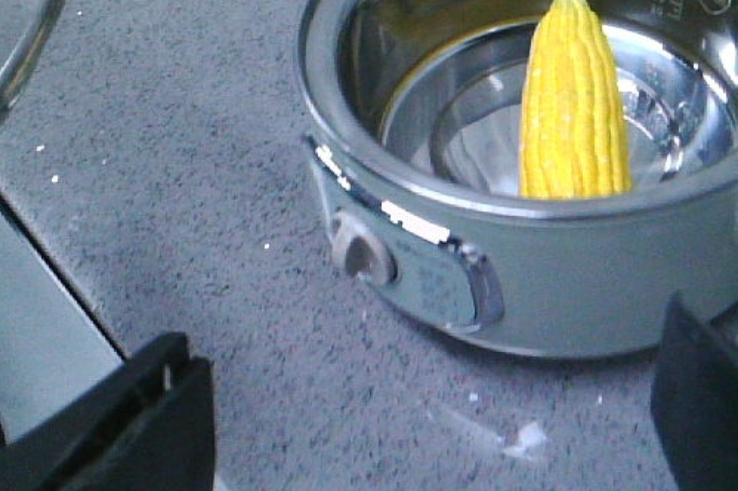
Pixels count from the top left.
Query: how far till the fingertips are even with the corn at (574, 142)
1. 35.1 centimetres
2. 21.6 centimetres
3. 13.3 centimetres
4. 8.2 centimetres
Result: 2. 21.6 centimetres
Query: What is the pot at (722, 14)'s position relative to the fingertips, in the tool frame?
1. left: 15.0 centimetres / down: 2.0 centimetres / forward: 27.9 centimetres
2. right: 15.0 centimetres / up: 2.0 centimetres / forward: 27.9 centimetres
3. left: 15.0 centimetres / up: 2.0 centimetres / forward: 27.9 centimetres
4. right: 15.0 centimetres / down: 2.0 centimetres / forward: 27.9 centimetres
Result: 2. right: 15.0 centimetres / up: 2.0 centimetres / forward: 27.9 centimetres
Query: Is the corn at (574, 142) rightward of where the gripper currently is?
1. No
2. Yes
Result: 2. Yes
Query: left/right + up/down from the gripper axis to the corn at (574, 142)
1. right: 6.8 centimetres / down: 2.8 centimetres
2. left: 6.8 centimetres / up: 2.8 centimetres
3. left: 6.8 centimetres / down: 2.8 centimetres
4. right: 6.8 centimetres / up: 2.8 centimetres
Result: 1. right: 6.8 centimetres / down: 2.8 centimetres
